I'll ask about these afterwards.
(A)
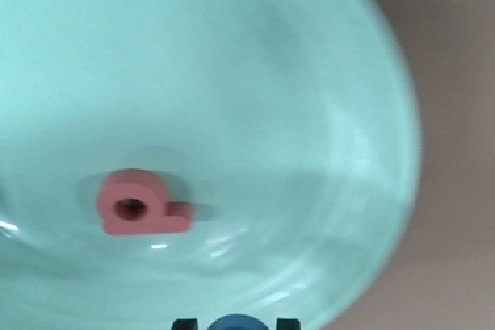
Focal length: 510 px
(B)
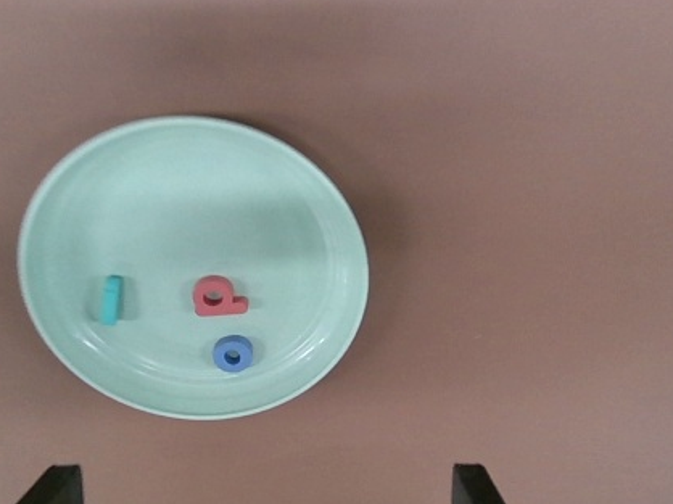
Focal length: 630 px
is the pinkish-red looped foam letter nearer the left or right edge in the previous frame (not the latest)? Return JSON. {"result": "left"}
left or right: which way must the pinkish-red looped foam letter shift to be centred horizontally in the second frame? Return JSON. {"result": "right"}
